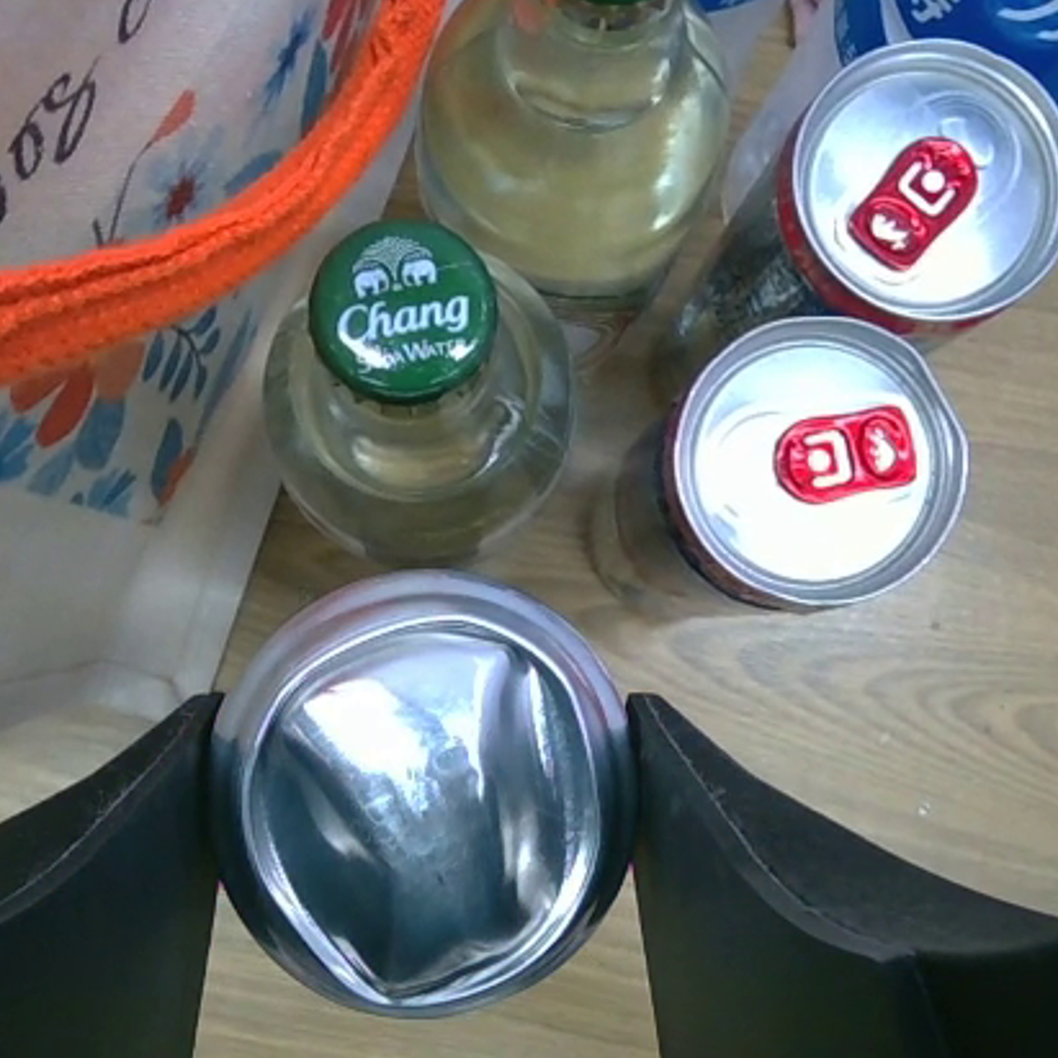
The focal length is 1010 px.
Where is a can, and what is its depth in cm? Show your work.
Pixel: (420, 830)
Endpoints: (423, 572), (423, 1015)
Size in pixels = 1015 - 572 = 443 px
Physical size ~ 5.4 cm
Depth = focal length * physical size / size in pixels = 1010 * 5.4 / 443 = 12.3 cm
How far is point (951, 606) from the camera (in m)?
0.309
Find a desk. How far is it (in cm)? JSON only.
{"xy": [928, 817], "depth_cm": 30.6}
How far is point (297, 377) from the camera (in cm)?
17.5
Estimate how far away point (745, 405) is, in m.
0.178
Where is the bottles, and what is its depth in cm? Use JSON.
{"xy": [410, 392], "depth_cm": 14.5}
